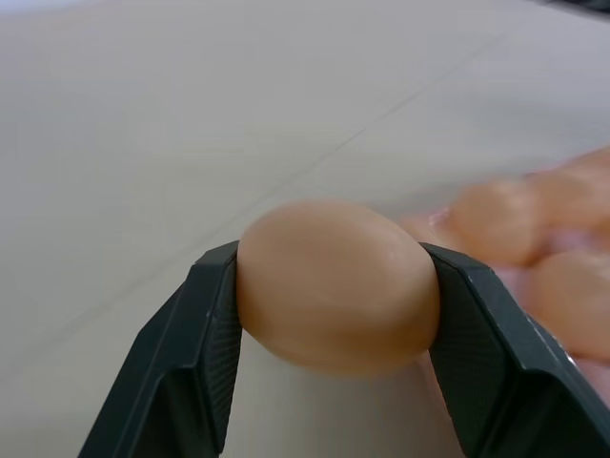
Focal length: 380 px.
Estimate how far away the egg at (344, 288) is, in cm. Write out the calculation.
Actual span: about 4.3 cm
Opposite edges: (236, 288), (437, 288)
Apparent span = 437 - 236 = 201 px
Depth = focal length * actual span / apparent span = 380 * 4.3 / 201 = 8.1 cm
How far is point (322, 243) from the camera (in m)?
0.081
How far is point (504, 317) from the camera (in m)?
0.064
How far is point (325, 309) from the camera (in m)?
0.073
